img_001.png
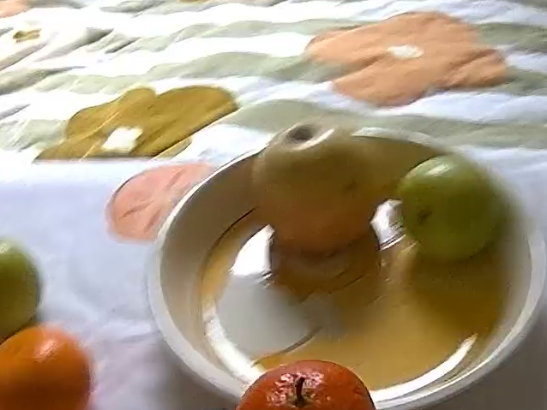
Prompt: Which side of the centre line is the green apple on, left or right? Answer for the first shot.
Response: Right.

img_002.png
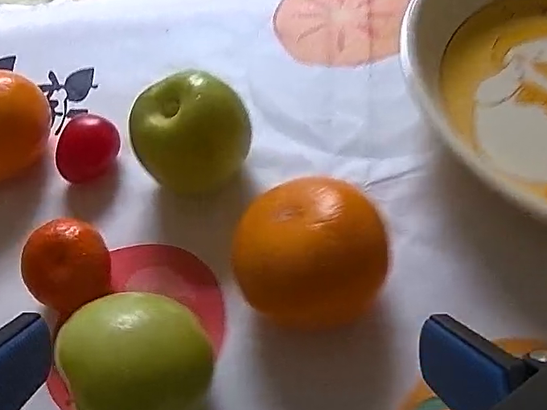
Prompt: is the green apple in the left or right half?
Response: Left.

